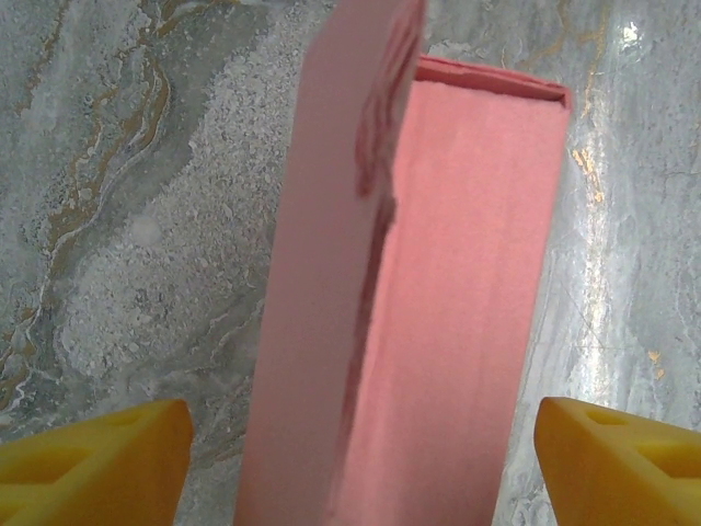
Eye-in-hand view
Am I supposed to move up or down in my camera frame to point at the paper box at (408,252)?

up

Estimate the left/right move needed to align the gripper with the paper box.

6 mm to the right

